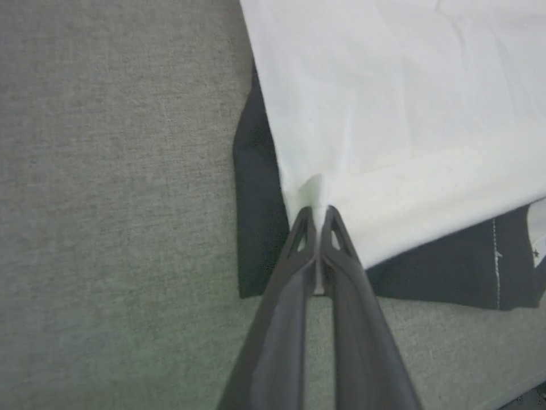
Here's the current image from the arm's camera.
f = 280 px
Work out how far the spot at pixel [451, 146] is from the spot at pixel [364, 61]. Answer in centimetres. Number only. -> 7.1
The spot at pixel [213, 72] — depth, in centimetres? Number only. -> 15.1
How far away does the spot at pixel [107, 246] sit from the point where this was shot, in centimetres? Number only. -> 12.5
